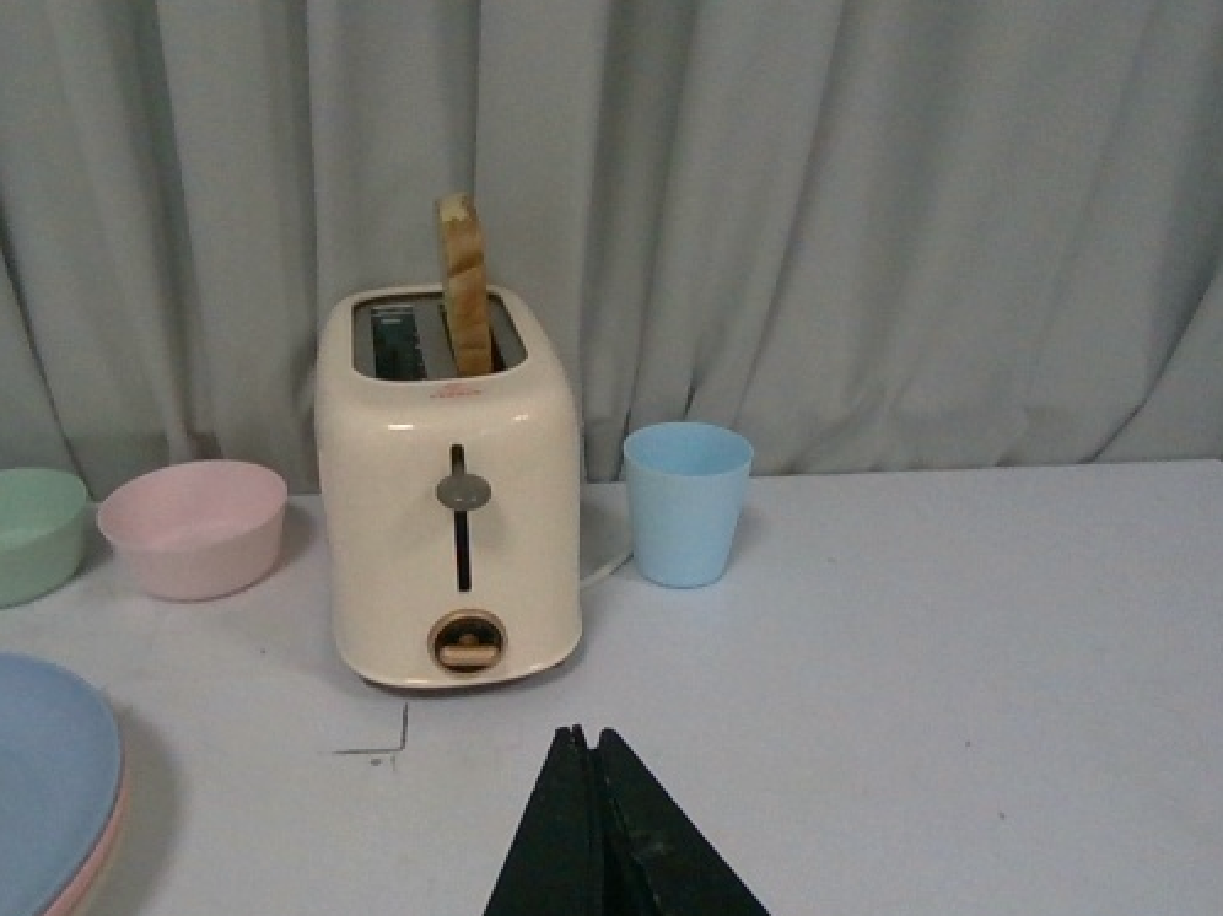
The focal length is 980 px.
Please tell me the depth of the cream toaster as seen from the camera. Maybe 0.449 metres.
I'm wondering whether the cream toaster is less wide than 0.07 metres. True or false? False
